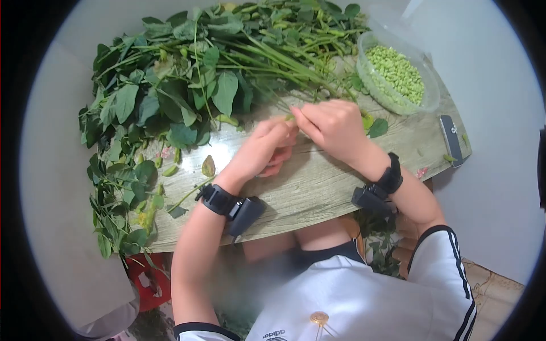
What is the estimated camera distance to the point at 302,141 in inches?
12.07

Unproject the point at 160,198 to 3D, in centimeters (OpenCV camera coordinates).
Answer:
(-25.3, 5.9, 28.4)

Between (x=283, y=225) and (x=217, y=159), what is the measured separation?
0.548 feet

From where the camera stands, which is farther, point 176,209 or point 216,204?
point 176,209

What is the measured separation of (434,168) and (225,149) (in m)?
0.467

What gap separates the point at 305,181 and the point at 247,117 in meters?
0.160

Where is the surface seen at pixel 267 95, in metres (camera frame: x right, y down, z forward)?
(-0.033, -0.136, 0.300)

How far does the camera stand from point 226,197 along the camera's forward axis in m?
0.235

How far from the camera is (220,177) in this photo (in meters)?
0.240

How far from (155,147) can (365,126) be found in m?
0.450

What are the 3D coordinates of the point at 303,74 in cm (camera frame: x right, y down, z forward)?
(3.2, -16.4, 26.9)

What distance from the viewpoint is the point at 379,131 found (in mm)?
317

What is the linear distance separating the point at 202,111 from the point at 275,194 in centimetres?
21.9

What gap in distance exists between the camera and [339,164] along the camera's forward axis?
0.993 ft

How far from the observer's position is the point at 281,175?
0.981 ft

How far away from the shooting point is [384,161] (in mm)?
234

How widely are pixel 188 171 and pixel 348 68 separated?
40.7 centimetres

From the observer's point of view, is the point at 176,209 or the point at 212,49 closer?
the point at 212,49

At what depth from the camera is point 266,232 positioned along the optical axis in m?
0.282

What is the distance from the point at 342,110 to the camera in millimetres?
205
